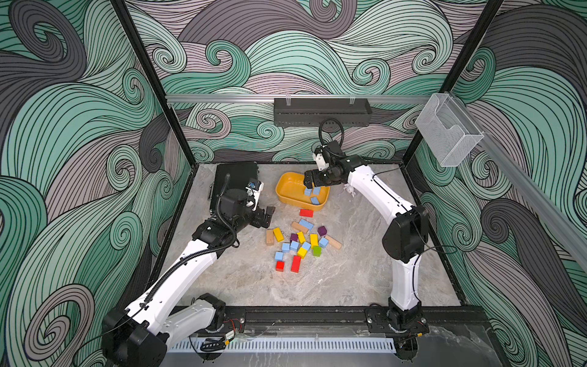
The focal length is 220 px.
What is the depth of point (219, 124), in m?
1.096
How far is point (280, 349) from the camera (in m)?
0.700
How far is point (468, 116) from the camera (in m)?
0.809
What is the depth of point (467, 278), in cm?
84.6
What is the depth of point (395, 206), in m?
0.540
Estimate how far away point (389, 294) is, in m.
0.807
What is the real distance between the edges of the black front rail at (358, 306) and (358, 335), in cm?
8.6
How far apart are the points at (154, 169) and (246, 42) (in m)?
0.631
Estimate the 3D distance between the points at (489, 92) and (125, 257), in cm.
137.4
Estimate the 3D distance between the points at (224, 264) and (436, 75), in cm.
114.6
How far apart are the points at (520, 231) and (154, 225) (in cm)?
127.7
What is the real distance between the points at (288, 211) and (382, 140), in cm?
62.8
